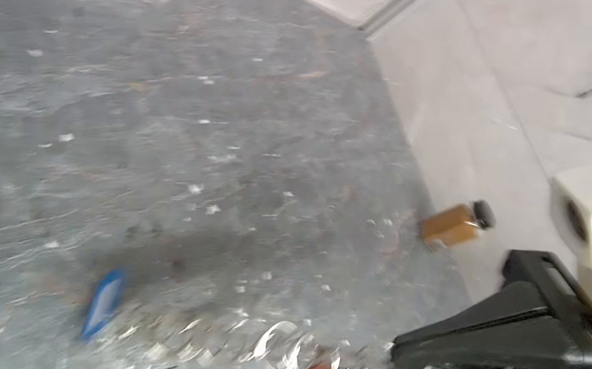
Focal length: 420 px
- Which would the camera see as farther away: pixel (x=512, y=110) or pixel (x=431, y=343)?
- Pixel (x=512, y=110)
- Which would the camera see as farther away: pixel (x=342, y=36) or pixel (x=239, y=226)?
- Pixel (x=342, y=36)
- Which would the camera see as farther away: pixel (x=63, y=192) or pixel (x=191, y=50)?
- Pixel (x=191, y=50)
- 70 inches: is pixel (x=369, y=27) farther than that from the camera? Write 1 for yes and 0 for no.
- 0
- need distance pixel (x=431, y=343) to pixel (x=191, y=50)
Report lengths in inches. Round it. Don't use digits.
- Fifteen inches
- Quick check: how far is pixel (x=342, y=36) from pixel (x=63, y=192)? Report lengths in inches. Round it. Don't use digits.
- Twenty-three inches
